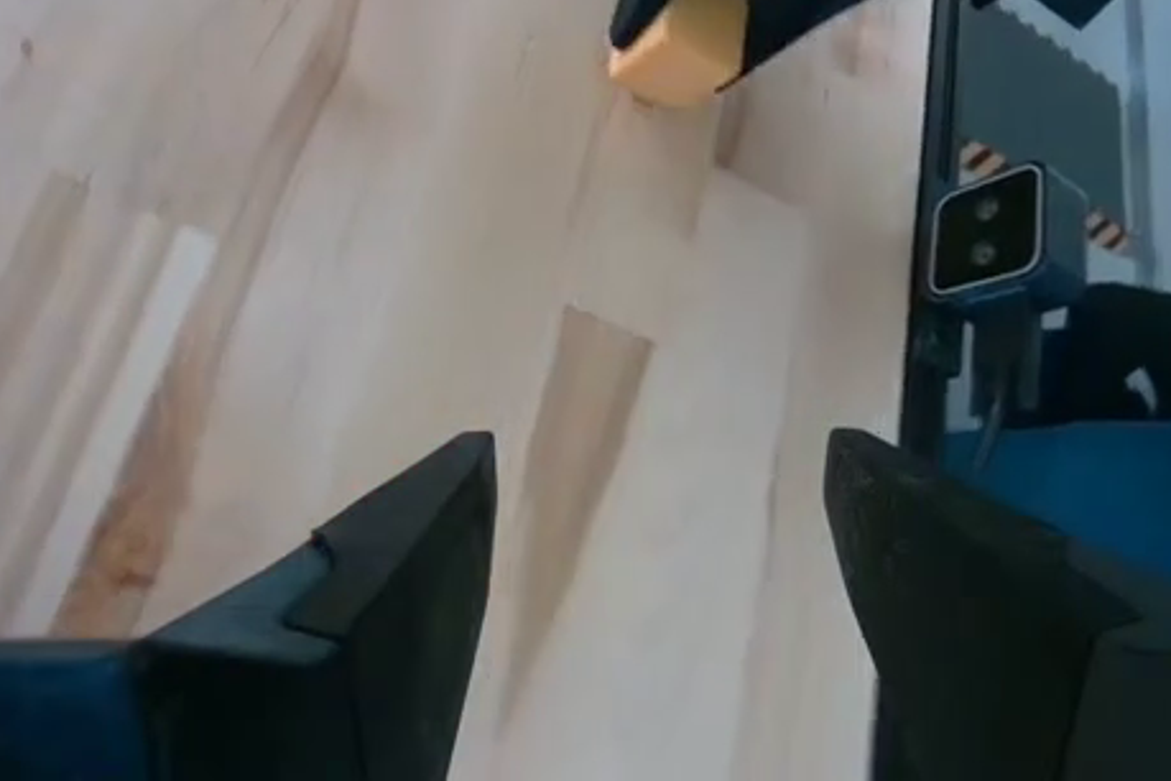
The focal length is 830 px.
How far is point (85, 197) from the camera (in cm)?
19.7
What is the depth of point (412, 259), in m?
0.230
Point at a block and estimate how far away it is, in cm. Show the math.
Location: (679, 39)
Endpoints: (658, 16), (726, 86)
Apparent size = √((726 - 658)² + (86 - 16)²) = 98 px
Physical size ≈ 3.1 cm
Distance = focal length · physical size / apparent size = 830 · 3.1 / 98 = 26.3 cm
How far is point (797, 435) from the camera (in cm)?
27.4
